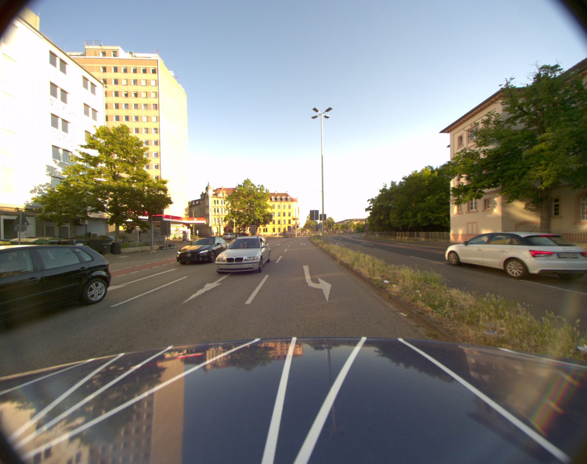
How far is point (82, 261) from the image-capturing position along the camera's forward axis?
4743mm

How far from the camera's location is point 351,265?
8297 millimetres

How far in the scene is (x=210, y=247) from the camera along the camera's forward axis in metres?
11.5

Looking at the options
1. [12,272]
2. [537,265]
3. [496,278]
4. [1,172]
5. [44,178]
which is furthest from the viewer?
[44,178]

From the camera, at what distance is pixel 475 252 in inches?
301

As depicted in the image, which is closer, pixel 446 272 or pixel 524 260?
pixel 524 260

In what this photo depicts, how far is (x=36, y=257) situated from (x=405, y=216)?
34953 millimetres

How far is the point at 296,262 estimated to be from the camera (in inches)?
446

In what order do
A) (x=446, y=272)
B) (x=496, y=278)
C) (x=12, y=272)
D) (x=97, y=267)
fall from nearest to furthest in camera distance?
(x=12, y=272) < (x=97, y=267) < (x=496, y=278) < (x=446, y=272)

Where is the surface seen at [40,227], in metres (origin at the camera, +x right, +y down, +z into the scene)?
(-21.19, -0.58, 17.18)

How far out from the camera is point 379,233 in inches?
2072

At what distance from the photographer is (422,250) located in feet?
54.5

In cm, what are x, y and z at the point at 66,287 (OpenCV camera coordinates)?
(-469, 108, 424)

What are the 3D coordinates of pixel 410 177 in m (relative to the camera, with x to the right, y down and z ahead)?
(17.67, -8.66, 31.41)

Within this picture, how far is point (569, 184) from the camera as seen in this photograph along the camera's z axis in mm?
14637

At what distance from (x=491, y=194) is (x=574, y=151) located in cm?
516

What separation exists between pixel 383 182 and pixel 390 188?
944 centimetres

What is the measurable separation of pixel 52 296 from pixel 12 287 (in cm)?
59

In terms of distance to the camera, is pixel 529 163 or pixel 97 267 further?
pixel 529 163

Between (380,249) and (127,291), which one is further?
(380,249)

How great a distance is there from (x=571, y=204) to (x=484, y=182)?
6.58 meters

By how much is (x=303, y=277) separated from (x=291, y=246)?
1637 centimetres

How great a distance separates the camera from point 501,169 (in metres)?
15.2
